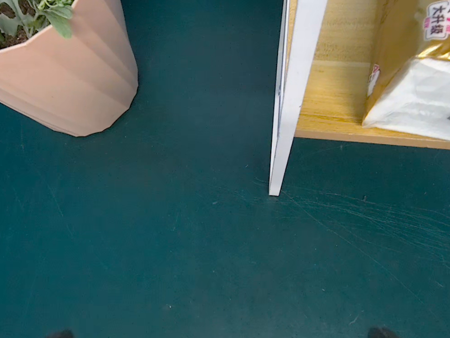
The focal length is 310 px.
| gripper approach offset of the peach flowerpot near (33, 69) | 20 cm. |
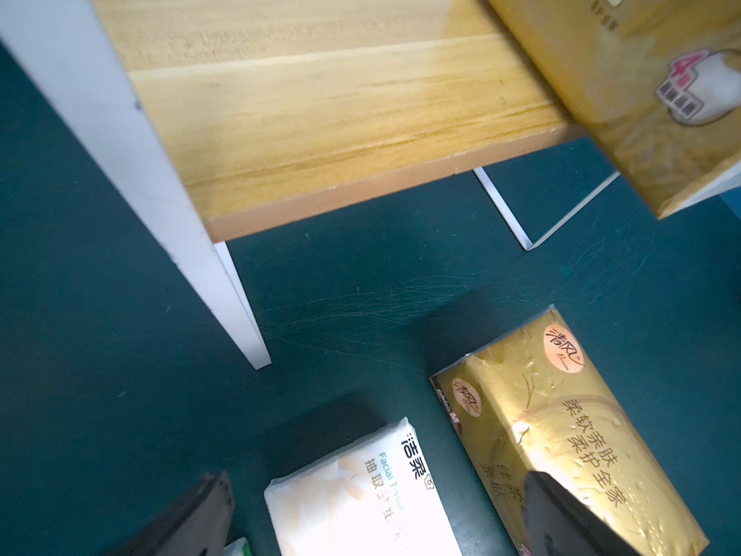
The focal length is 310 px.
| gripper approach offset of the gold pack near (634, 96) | 6 cm. |
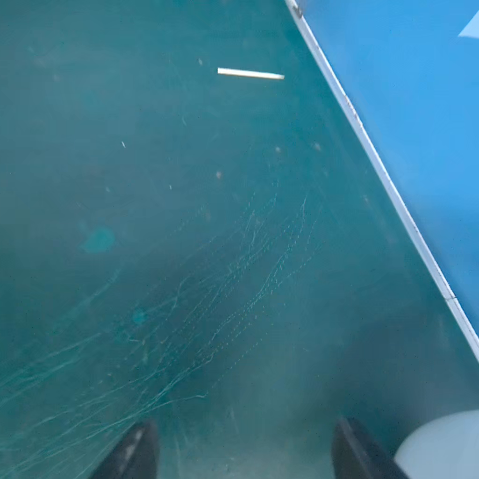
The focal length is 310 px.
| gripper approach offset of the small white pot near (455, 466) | 3 cm. |
